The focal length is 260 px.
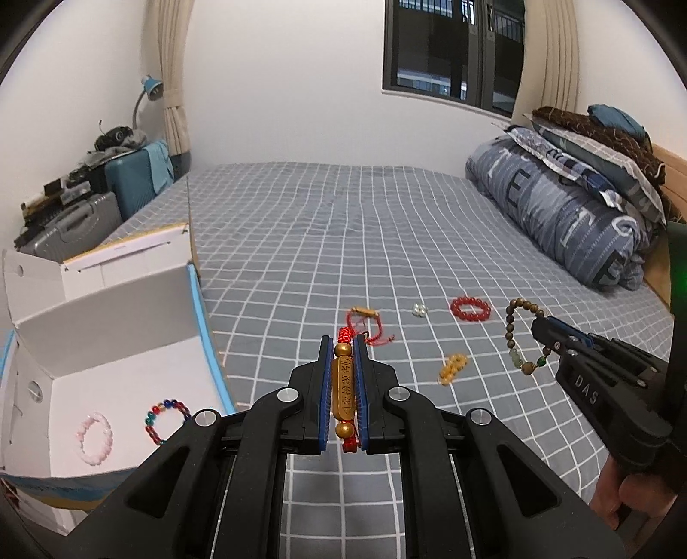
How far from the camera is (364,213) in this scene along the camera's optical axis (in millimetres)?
836

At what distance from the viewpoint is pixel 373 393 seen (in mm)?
79

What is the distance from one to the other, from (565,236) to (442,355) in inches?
24.65

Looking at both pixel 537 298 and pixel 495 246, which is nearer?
pixel 537 298

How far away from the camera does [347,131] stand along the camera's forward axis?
108.4cm

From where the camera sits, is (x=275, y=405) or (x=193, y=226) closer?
(x=275, y=405)

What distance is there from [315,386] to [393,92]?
4.224 feet

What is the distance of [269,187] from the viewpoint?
37.85 inches

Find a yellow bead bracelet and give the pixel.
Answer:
[452,368]

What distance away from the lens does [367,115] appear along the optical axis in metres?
1.04

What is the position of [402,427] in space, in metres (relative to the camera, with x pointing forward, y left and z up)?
(0.066, -0.017, -0.041)

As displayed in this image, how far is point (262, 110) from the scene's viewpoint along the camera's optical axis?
101.0 cm

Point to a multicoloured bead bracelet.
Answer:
[165,419]

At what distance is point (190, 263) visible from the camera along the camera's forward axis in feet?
0.95

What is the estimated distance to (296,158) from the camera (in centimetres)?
115.3

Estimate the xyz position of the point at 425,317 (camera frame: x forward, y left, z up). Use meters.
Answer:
(0.422, -0.140, -0.059)

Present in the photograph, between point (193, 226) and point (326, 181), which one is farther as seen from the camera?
point (326, 181)

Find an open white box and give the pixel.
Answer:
[107,344]

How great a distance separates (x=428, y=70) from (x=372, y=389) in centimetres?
155.0

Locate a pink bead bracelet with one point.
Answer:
[95, 437]

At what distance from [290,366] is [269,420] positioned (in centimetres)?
27.4

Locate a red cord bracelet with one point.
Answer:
(344, 389)
